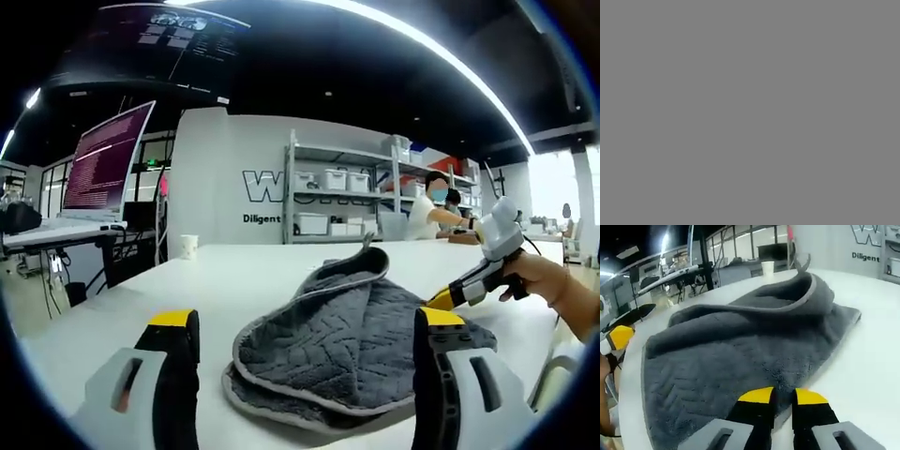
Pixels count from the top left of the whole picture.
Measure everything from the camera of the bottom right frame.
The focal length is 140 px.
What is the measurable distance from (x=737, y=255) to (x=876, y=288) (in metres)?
4.945

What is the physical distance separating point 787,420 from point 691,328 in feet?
0.571

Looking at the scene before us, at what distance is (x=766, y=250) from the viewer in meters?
3.102

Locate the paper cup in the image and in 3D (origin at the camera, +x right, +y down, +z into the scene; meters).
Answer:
[768,268], at (0.084, -0.364, 0.654)

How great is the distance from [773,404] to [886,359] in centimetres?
15.6

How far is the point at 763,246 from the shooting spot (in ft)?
10.426

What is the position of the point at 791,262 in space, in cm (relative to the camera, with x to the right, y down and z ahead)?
(74.1, -145.8, 228.1)

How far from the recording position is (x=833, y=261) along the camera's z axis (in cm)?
187.1

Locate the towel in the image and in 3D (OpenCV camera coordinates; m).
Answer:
(733,346), at (-0.022, 0.012, 0.181)

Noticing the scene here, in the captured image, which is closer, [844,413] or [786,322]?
[844,413]

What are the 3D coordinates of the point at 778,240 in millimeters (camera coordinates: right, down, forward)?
(624, -2609, 2960)

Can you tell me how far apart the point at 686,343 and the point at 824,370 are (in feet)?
0.634

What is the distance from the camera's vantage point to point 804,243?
201.3 centimetres

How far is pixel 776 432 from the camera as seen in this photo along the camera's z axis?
91 mm

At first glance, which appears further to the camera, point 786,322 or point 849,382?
point 786,322

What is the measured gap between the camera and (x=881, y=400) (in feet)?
0.248

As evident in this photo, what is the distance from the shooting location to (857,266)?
1597mm

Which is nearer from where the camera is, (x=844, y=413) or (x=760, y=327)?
(x=844, y=413)

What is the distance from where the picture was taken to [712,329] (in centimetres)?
19.3
